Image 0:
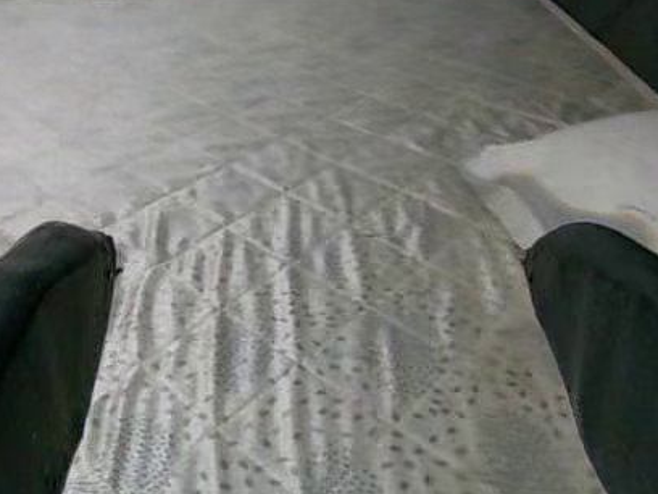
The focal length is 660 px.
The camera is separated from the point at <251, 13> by 122.0 centimeters.
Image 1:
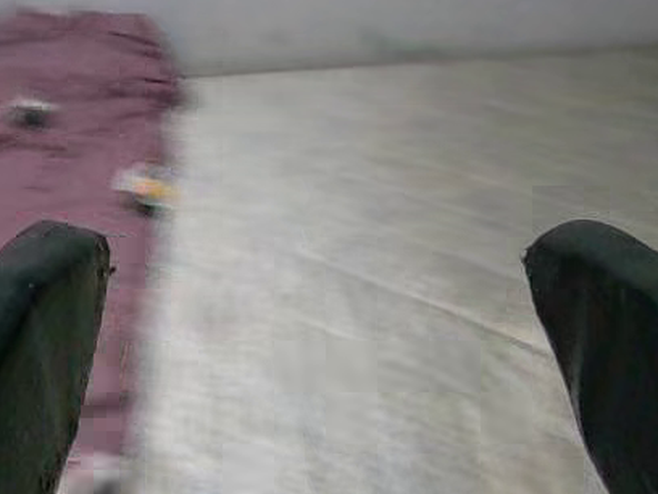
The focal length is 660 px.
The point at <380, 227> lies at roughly 81.5 centimeters from the camera.
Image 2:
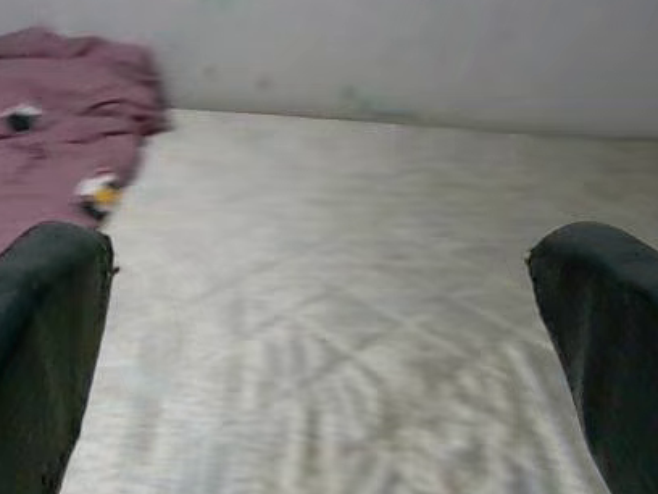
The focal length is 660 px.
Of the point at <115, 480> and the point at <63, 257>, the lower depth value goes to the point at <63, 257>.
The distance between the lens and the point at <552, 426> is 68.2 centimeters.
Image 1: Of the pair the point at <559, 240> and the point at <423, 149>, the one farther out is the point at <423, 149>.
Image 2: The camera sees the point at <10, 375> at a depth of 6.5 centimeters.
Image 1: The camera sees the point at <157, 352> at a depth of 62.8 centimeters.
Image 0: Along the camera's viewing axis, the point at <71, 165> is 80.5 centimeters out.
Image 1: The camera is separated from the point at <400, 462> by 53.6 centimeters.
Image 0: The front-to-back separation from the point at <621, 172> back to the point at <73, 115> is 30.7 centimeters.
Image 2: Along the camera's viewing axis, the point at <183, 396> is 65.9 centimeters out.
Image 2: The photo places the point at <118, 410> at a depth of 63.2 centimeters.
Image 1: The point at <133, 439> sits 54.3 centimeters from the camera.
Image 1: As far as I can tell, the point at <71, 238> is 8.9 centimeters from the camera.
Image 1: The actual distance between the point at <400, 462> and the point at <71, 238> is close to 48.6 centimeters.
